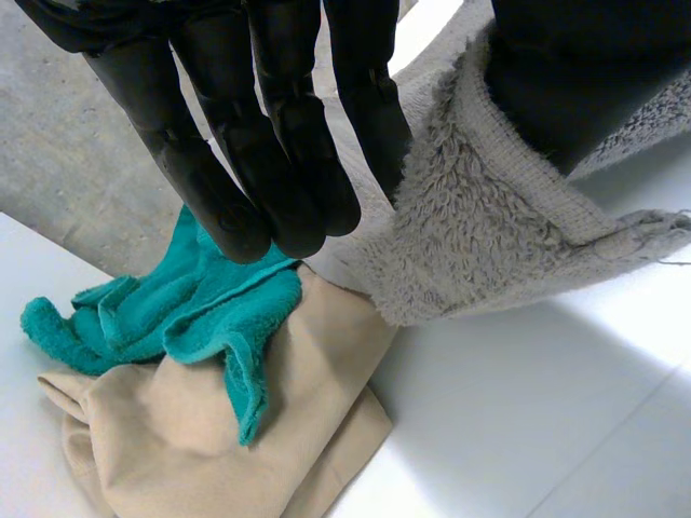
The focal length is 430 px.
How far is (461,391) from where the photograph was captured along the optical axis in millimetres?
179

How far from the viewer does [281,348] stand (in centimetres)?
21.8

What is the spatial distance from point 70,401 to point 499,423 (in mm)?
288

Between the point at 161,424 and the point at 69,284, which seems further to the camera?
the point at 69,284

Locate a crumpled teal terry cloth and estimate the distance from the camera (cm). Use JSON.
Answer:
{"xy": [163, 313], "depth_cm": 31.9}

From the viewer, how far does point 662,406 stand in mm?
141

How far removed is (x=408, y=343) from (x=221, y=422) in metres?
0.100

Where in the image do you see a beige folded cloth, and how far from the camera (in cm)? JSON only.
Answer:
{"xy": [217, 442], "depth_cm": 20.2}

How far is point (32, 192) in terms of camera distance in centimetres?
51.8

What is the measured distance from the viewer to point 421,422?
0.597 feet

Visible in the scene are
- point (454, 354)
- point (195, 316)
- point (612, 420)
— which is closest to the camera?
point (612, 420)

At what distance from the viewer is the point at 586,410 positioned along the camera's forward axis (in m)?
0.152

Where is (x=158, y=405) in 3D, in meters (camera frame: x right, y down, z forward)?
(-0.113, 0.086, 0.254)

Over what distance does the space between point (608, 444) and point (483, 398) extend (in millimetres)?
45

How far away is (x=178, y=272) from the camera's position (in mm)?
384

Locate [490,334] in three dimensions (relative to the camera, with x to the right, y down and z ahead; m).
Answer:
(0.063, 0.031, 0.185)

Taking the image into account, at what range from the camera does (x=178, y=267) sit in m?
0.400

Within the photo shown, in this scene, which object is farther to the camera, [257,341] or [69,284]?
[69,284]

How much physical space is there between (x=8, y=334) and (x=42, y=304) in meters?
0.069
